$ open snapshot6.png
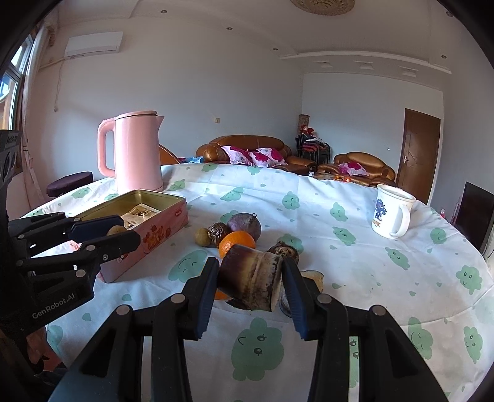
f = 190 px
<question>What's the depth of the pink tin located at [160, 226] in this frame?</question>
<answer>0.27 meters</answer>
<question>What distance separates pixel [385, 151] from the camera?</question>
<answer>3.13 meters</answer>
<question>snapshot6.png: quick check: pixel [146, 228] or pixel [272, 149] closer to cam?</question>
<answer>pixel [146, 228]</answer>
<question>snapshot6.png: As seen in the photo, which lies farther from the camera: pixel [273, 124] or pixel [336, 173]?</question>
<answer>pixel [273, 124]</answer>
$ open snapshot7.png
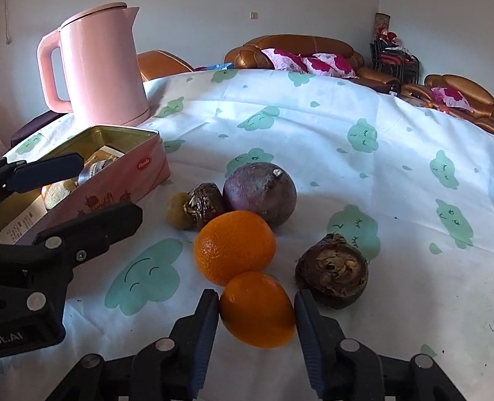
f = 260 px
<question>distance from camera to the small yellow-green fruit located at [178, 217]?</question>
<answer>0.18 meters</answer>
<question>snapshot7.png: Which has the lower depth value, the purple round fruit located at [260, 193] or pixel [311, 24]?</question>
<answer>the purple round fruit located at [260, 193]</answer>
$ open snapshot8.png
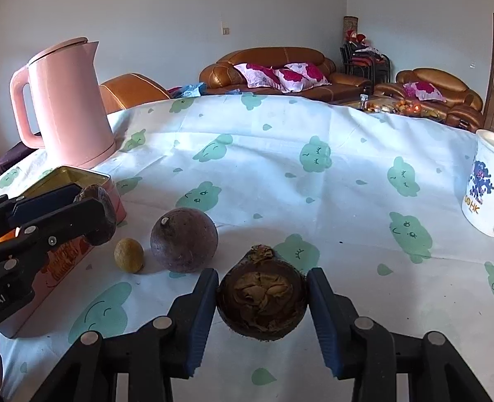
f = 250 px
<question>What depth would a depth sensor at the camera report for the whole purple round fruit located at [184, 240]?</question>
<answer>0.16 meters</answer>
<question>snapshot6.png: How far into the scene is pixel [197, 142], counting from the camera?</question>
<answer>2.71 meters</answer>
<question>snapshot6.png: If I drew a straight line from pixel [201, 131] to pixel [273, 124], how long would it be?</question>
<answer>1.73 meters</answer>
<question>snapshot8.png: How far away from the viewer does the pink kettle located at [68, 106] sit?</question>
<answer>0.31 meters</answer>
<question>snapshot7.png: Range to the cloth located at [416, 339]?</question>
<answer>0.11 meters</answer>
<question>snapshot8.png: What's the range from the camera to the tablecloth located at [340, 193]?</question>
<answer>0.26 meters</answer>
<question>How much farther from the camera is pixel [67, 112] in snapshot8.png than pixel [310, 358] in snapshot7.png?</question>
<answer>0.24 meters</answer>
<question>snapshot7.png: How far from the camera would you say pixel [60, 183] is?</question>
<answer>0.19 meters</answer>
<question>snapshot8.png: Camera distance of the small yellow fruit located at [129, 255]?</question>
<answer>0.18 meters</answer>
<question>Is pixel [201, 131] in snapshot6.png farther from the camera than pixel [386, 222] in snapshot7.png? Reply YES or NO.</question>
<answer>YES</answer>
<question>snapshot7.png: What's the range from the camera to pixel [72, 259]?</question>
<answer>0.08 meters</answer>
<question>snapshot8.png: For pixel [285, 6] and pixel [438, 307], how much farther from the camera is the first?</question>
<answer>2.54 meters</answer>
